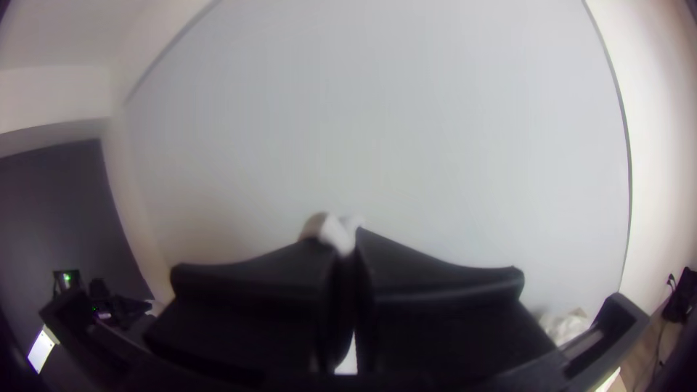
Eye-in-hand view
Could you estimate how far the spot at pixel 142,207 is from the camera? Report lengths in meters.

Roughly 0.902 m

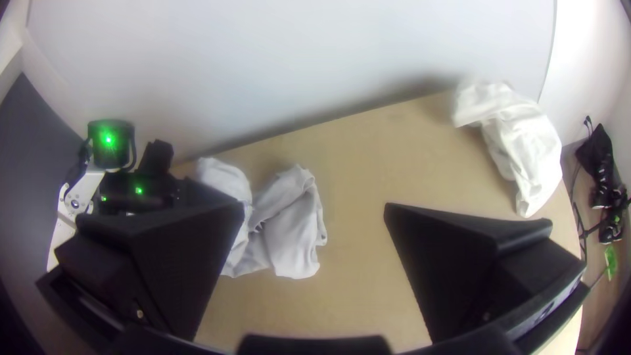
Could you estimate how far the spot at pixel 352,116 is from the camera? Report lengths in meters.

Roughly 0.527 m

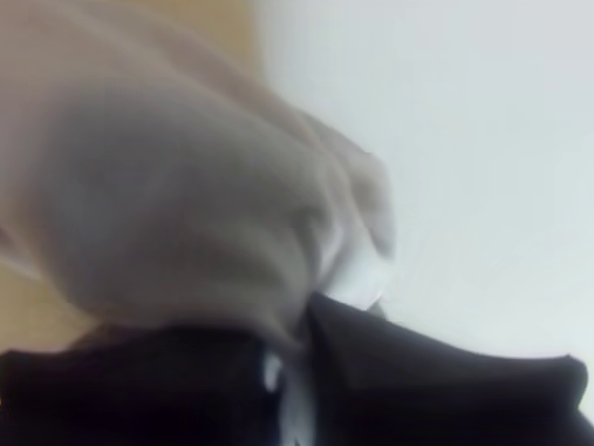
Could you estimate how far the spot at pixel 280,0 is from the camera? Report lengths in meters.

Roughly 0.508 m

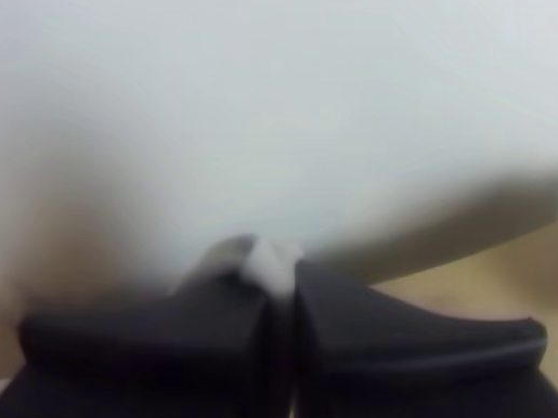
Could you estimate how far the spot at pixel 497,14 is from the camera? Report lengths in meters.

Roughly 0.281 m

